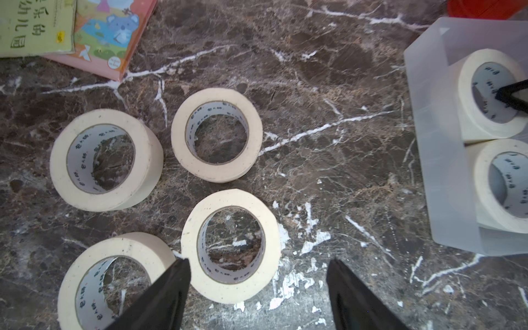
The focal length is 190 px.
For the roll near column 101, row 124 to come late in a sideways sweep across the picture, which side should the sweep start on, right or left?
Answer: right
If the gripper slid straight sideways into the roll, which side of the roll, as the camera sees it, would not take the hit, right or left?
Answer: left
